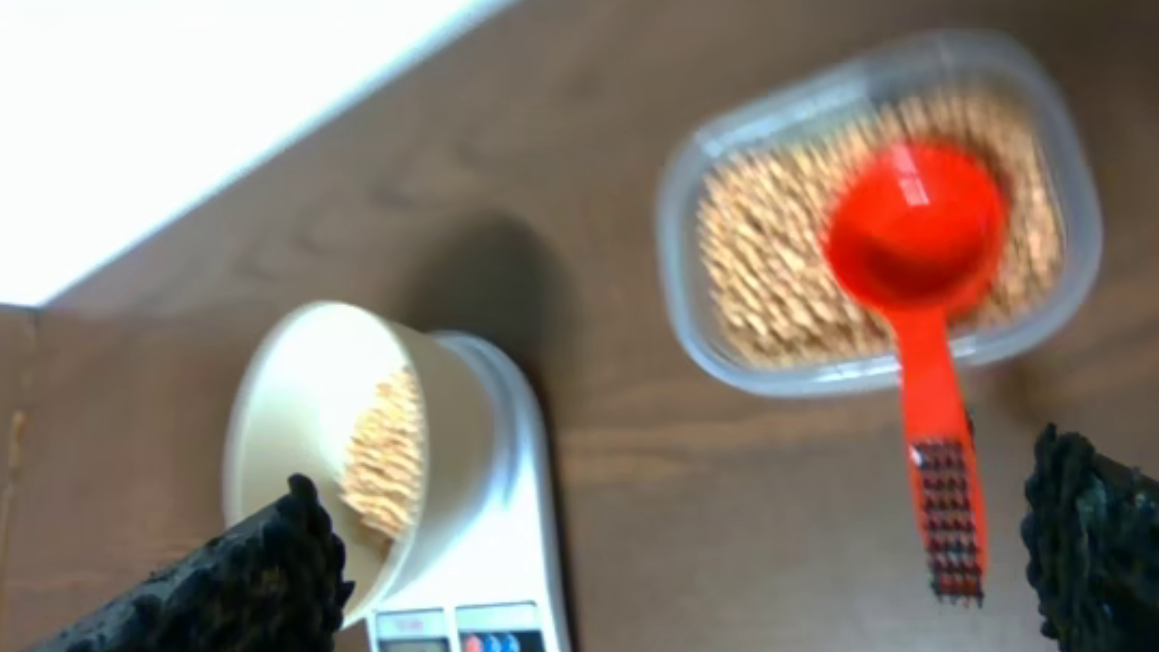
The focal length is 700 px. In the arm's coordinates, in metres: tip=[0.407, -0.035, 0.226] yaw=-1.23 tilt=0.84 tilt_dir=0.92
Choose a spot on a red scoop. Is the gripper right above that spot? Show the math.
Red scoop: pixel (916, 225)
Spot straight below the gripper: (923, 485)
Gap right in the picture ≈ 0.002 m
Gap up in the picture ≈ 0.095 m
Picture right, in the arm's axes = (cos(yaw), sin(yaw)) = (cos(-1.23), sin(-1.23)) = (0.334, -0.942)
Picture up, in the arm's axes = (-sin(yaw), cos(yaw)) = (0.942, 0.334)
Move = gap right × picture right + gap up × picture up = 0.002 × (0.334, -0.942) + 0.095 × (0.942, 0.334) = (0.090, 0.030) m
Target = tip + move = (0.407, -0.035) + (0.090, 0.030) = (0.497, -0.005) m
Distance to move = √(0.090² + 0.030²) = 0.095 m
Lined up (within 0.02 m)? 0.095 ≥ 0.02, so no
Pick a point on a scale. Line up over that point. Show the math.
Scale: pixel (475, 616)
Spot straight below the gripper: (923, 485)
Gap right in the picture ≈ -0.265 m
Gap up in the picture ≈ -0.082 m
Picture right, in the arm's axes = (cos(yaw), sin(yaw)) = (cos(-1.23), sin(-1.23)) = (0.334, -0.942)
Picture up, in the arm's axes = (-sin(yaw), cos(yaw)) = (0.942, 0.334)
Move = gap right × picture right + gap up × picture up = -0.265 × (0.334, -0.942) + (-0.082) × (0.942, 0.334) = (-0.166, 0.222) m
Target = tip + move = (0.407, -0.035) + (-0.166, 0.222) = (0.241, 0.187) m
Distance to move = √((-0.166)² + 0.222²) = 0.277 m
Lined up already (within 0.02 m)? 0.277 ≥ 0.02, so no
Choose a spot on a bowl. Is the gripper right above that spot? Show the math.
Bowl: pixel (335, 346)
Spot straight below the gripper: (923, 485)
Gap right in the picture ≈ -0.324 m
Gap up in the picture ≈ 0.068 m
Picture right, in the arm's axes = (cos(yaw), sin(yaw)) = (cos(-1.23), sin(-1.23)) = (0.334, -0.942)
Picture up, in the arm's axes = (-sin(yaw), cos(yaw)) = (0.942, 0.334)
Move = gap right × picture right + gap up × picture up = -0.324 × (0.334, -0.942) + 0.068 × (0.942, 0.334) = (-0.044, 0.328) m
Target = tip + move = (0.407, -0.035) + (-0.044, 0.328) = (0.363, 0.293) m
Distance to move = √((-0.044)² + 0.328²) = 0.331 m
Lined up (within 0.02 m)? 0.331 ≥ 0.02, so no
